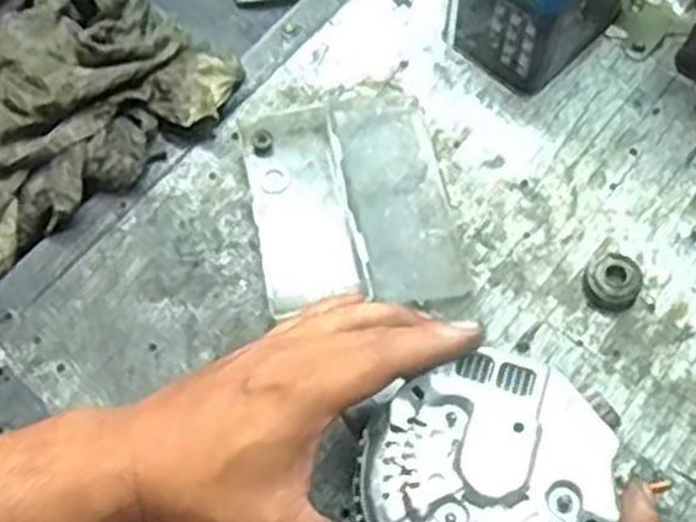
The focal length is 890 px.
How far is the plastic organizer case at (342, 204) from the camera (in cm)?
63.7
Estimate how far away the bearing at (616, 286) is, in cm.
60.6
